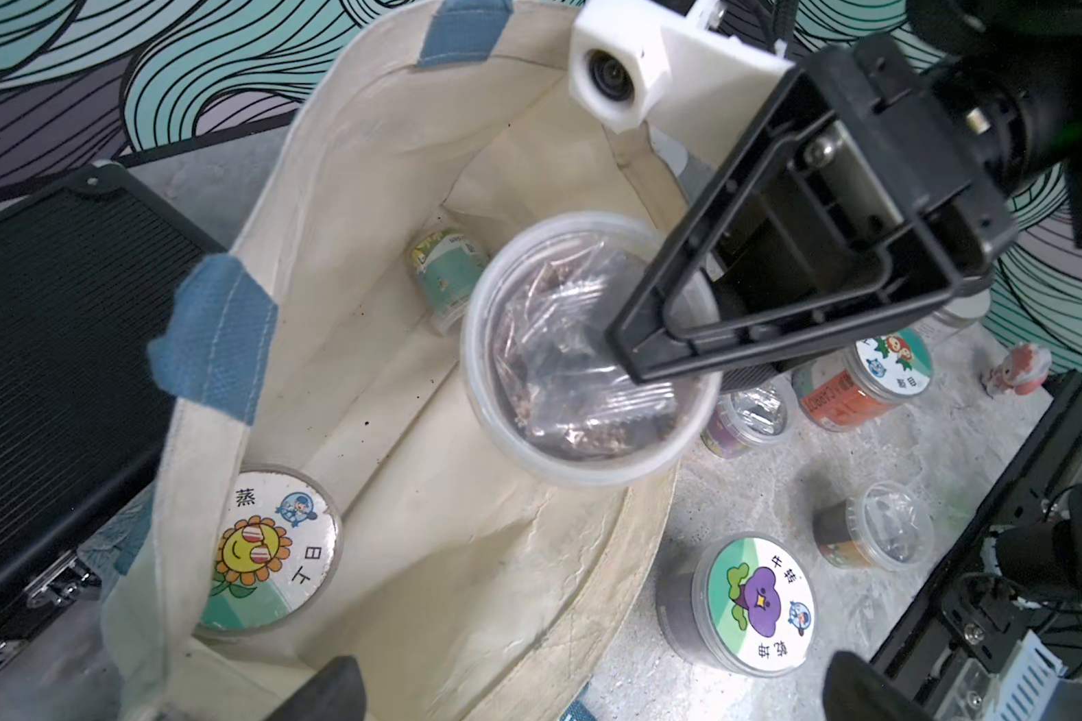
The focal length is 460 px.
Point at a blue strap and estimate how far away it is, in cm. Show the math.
Location: (210, 351)
Opposite edges: (193, 401), (245, 271)
Span in the image = sqrt((245 - 193)**2 + (401 - 271)**2) = 140 px
True span ~ 3.6 cm
Distance from the camera = focal length * true span / span in the image = 460 * 3.6 / 140 = 11.8 cm
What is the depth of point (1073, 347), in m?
0.585
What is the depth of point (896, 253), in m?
0.117
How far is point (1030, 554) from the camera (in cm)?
39.7
